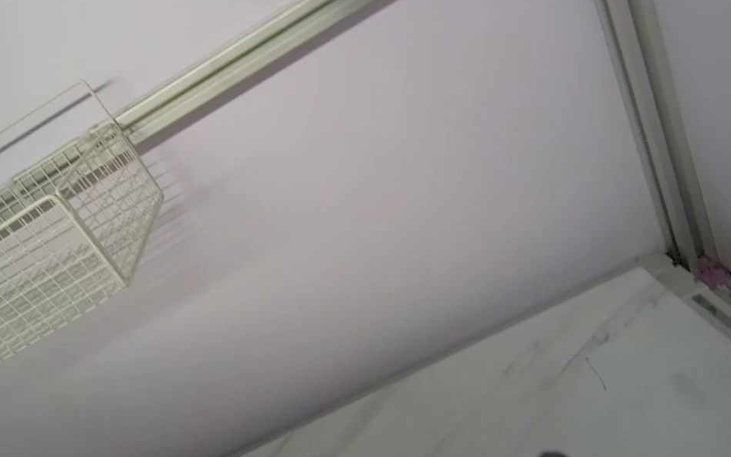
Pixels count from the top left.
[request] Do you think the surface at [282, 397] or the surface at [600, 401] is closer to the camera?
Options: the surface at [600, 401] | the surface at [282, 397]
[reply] the surface at [600, 401]
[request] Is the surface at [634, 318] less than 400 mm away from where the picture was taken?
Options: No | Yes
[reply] No
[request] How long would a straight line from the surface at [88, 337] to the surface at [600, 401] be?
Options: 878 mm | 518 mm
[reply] 518 mm
